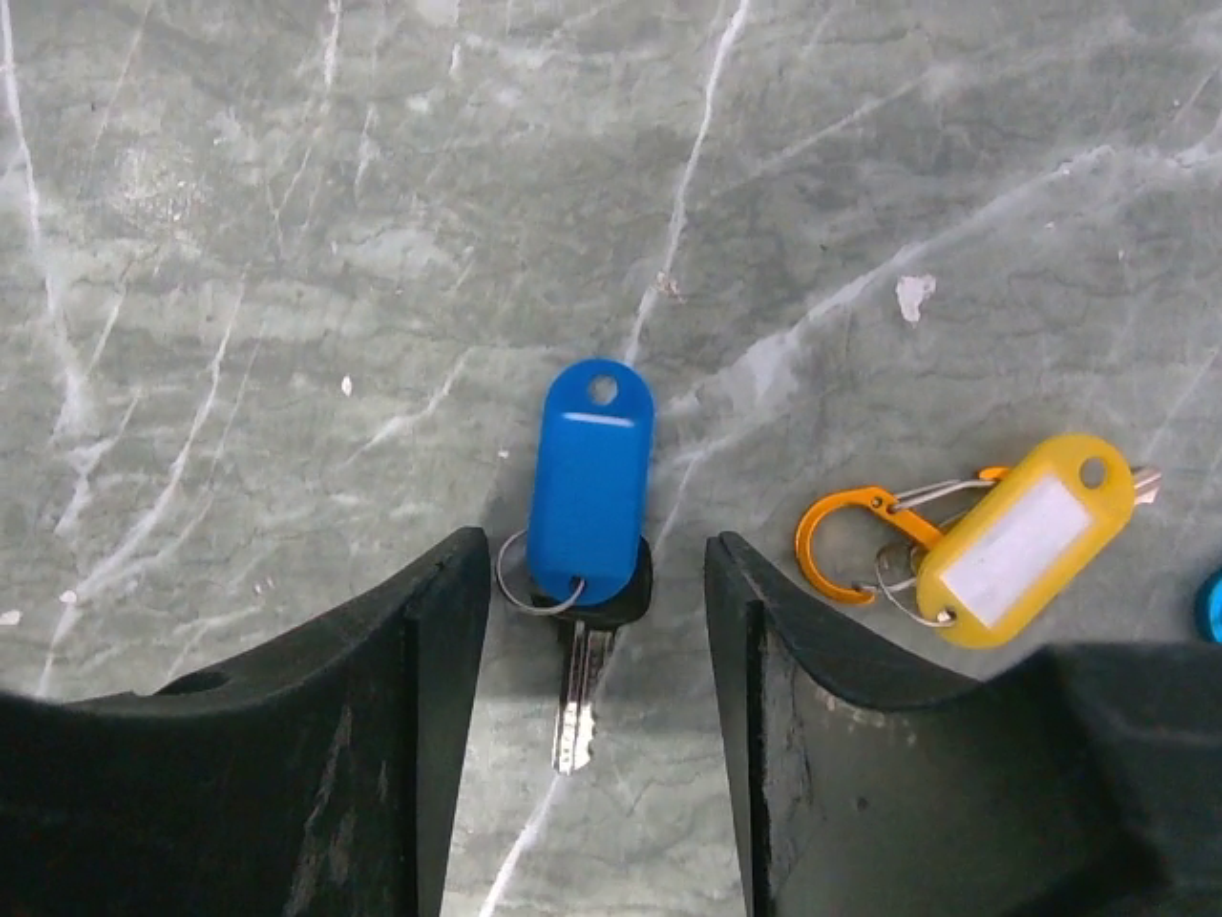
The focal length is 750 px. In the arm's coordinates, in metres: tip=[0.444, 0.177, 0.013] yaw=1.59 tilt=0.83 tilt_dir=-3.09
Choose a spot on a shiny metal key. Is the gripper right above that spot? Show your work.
Shiny metal key: pixel (579, 702)
Where the gripper would land: (609, 538)
Gap right in the image: about -0.006 m
Gap up in the image: about -0.036 m
Image right, in the arm's axes = (cos(yaw), sin(yaw)) = (cos(1.59), sin(1.59)) = (-0.019, 1.000)
Image up, in the arm's axes = (-sin(yaw), cos(yaw)) = (-1.000, -0.019)
Move = gap right * image right + gap up * image up = -0.006 * (-0.019, 1.000) + (-0.036) * (-1.000, -0.019) = (0.036, -0.005) m
Goal = tip + move = (0.444, 0.177) + (0.036, -0.005) = (0.480, 0.172) m
Distance to move = sqrt(0.036^2 + (-0.005)^2) = 0.036 m
Lined up (within 0.02 m)? 0.036 >= 0.02, so no
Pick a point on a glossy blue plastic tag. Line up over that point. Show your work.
Glossy blue plastic tag: pixel (589, 478)
Where the gripper would land: (609, 538)
Gap right in the image: about -0.004 m
Gap up in the image: about 0.011 m
Image right, in the arm's axes = (cos(yaw), sin(yaw)) = (cos(1.59), sin(1.59)) = (-0.019, 1.000)
Image up, in the arm's axes = (-sin(yaw), cos(yaw)) = (-1.000, -0.019)
Move = gap right * image right + gap up * image up = -0.004 * (-0.019, 1.000) + 0.011 * (-1.000, -0.019) = (-0.011, -0.004) m
Goal = tip + move = (0.444, 0.177) + (-0.011, -0.004) = (0.433, 0.173) m
Distance to move = sqrt((-0.011)^2 + (-0.004)^2) = 0.012 m
Lined up already (within 0.02 m)? 0.012 < 0.02, so yes
